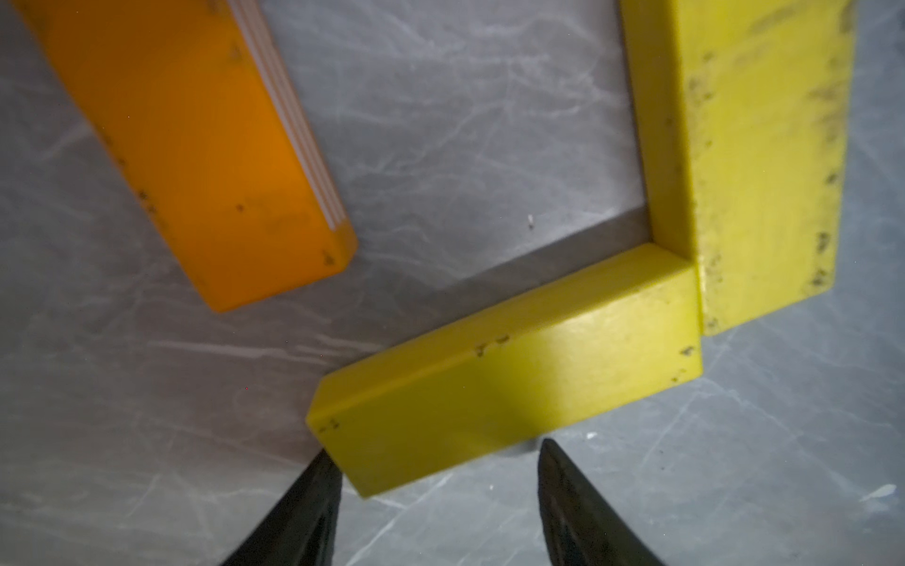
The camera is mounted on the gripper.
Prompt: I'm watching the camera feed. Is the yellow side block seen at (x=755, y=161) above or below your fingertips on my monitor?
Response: above

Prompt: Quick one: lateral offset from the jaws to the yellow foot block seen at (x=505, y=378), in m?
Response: right: 0.014

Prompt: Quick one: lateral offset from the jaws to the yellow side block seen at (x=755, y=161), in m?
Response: right: 0.057

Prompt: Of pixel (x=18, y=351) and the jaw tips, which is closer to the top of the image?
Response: pixel (x=18, y=351)

